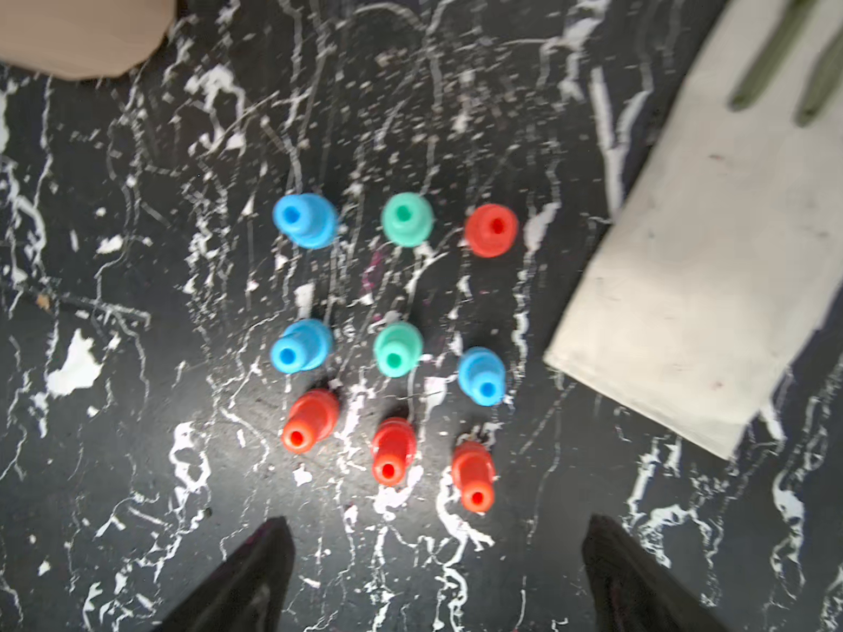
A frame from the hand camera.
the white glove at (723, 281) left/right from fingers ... 16.1cm right
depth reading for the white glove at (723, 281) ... 20.9cm
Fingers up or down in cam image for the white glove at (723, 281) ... Up
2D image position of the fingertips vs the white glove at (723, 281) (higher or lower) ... Lower
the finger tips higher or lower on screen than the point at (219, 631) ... Higher
